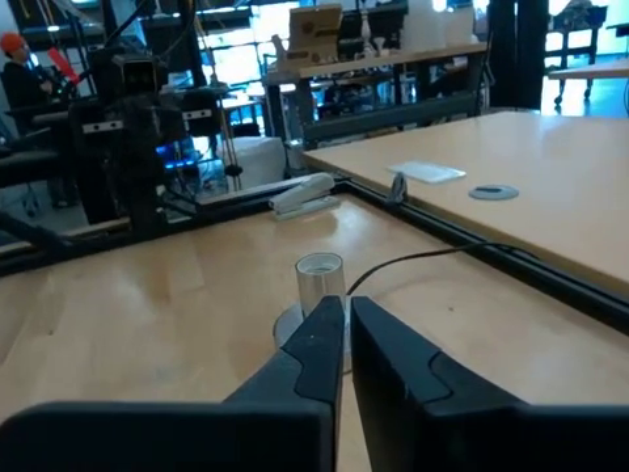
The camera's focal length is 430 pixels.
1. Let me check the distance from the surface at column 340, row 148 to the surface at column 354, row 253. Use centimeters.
73.3 cm or so.
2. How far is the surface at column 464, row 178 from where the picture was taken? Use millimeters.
I'd say 790 mm.
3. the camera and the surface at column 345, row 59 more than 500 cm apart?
no
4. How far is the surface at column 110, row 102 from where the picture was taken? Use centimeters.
Depth: 56.4 cm.
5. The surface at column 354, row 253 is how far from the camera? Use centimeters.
Roughly 56.1 cm.
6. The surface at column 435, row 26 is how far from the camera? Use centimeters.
About 247.5 cm from the camera.
